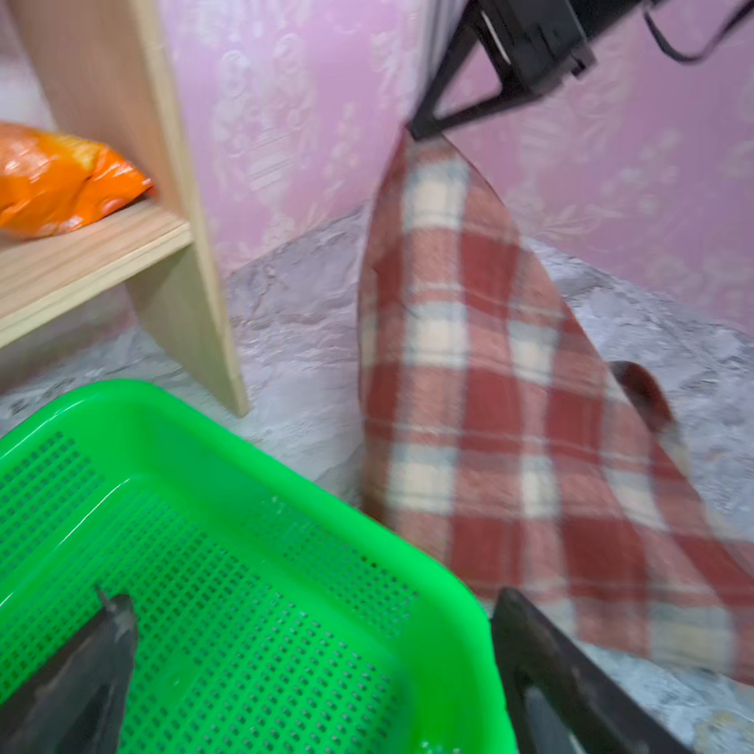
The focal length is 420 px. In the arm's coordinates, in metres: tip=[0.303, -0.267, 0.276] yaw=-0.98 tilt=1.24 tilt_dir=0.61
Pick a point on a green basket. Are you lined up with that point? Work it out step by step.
Green basket: pixel (315, 639)
Going straight down, the gripper lands at: (336, 740)
Offset right in the picture ≈ -0.014 m
Offset up in the picture ≈ 0.054 m
Picture right, in the arm's axes = (cos(yaw), sin(yaw)) = (cos(-0.98), sin(-0.98)) = (0.557, -0.830)
Picture up, in the arm's axes = (-sin(yaw), cos(yaw)) = (0.830, 0.557)
Move = offset right × picture right + offset up × picture up = -0.014 × (0.557, -0.830) + 0.054 × (0.830, 0.557) = (0.037, 0.042) m
Goal = tip + move = (0.303, -0.267) + (0.037, 0.042) = (0.340, -0.225) m
Length of the move = √(0.037² + 0.042²) = 0.056 m
Lined up (within 0.02 m)? 0.056 ≥ 0.02, so no
